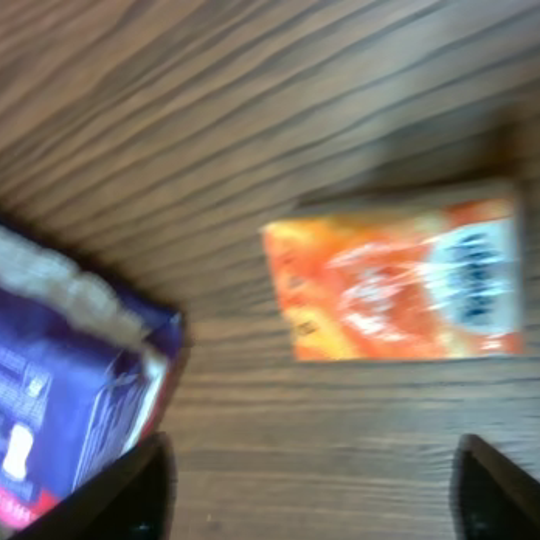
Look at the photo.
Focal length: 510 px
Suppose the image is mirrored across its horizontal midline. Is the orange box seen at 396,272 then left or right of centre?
right
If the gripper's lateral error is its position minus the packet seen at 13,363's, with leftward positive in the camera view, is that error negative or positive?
negative
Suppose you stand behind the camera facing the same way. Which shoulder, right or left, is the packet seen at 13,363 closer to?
left
